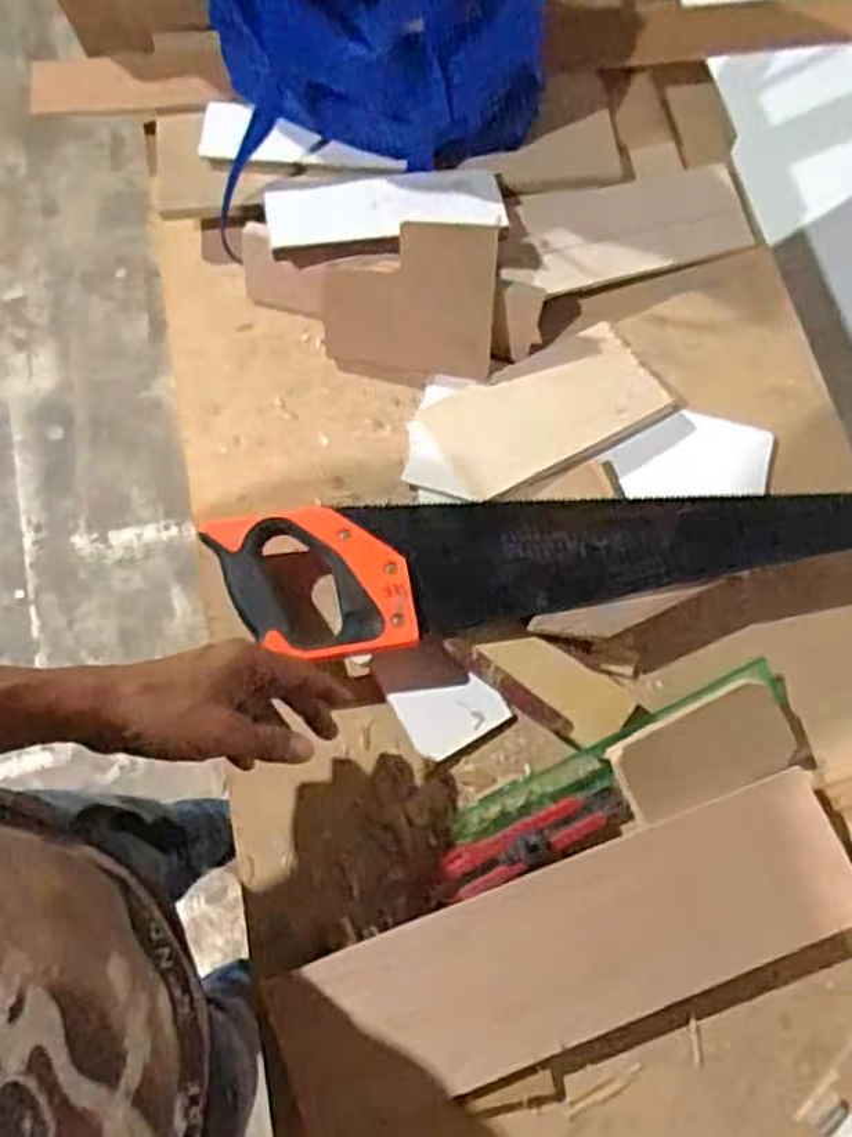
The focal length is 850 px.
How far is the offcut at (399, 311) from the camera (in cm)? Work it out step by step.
Endpoints: (322, 301), (494, 301)
Physical size ≈ 13.2 cm
Size in the image = 494 - 322 = 172 px
Depth = focal length * physical size / size in the image = 850 * 13.2 / 172 = 65.2 cm
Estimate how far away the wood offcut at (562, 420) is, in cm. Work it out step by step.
Endpoints: (446, 464), (641, 364)
Physical size ≈ 17.3 cm
Size in the image = sqrt((641 - 446)^2 + (464 - 364)^2) = 219 px
Depth = focal length * physical size / size in the image = 850 * 17.3 / 219 = 67.1 cm
